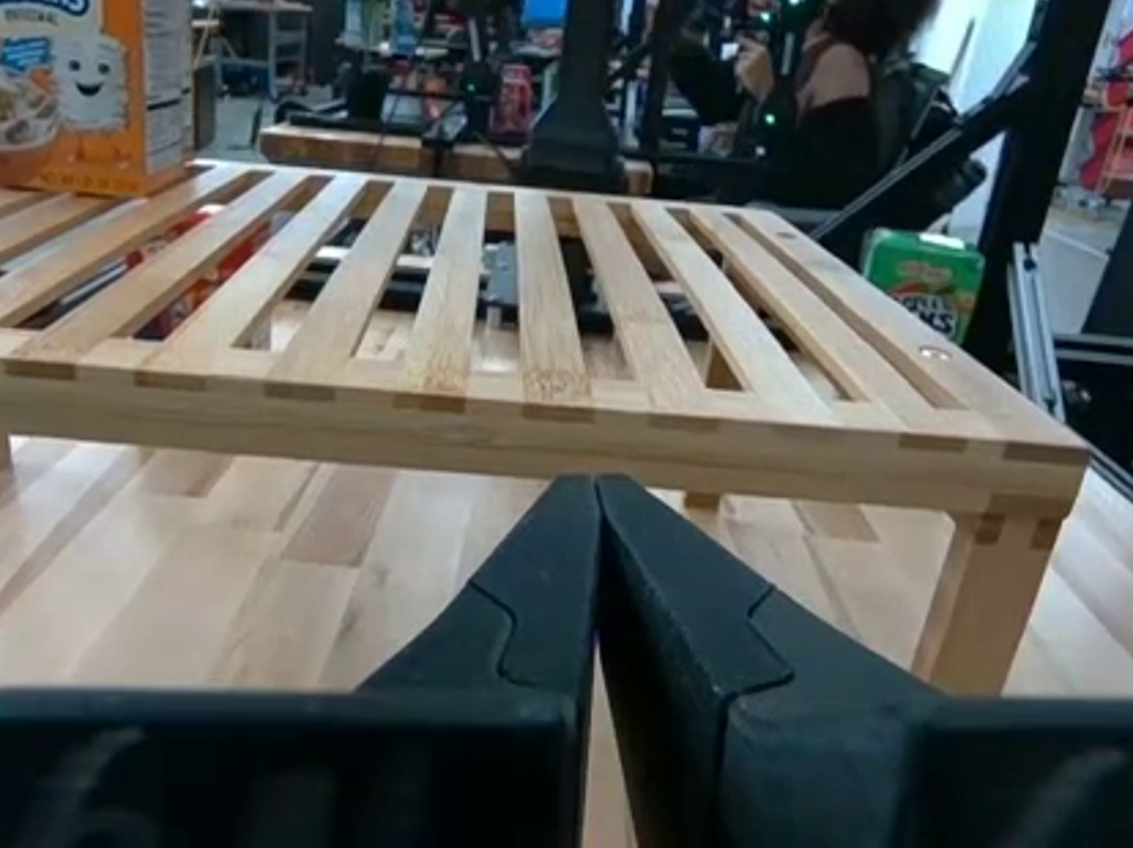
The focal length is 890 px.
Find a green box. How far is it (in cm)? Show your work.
Pixel: (918, 263)
Edges: (865, 245), (976, 300)
Size in the image = √((976 - 865)² + (300 - 245)²) = 124 px
Real size ≈ 8.9 cm
Depth = focal length × real size / size in the image = 890 × 8.9 / 124 = 63.9 cm
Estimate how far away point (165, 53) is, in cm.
32.4
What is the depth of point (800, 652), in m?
0.063
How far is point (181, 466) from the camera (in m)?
0.483
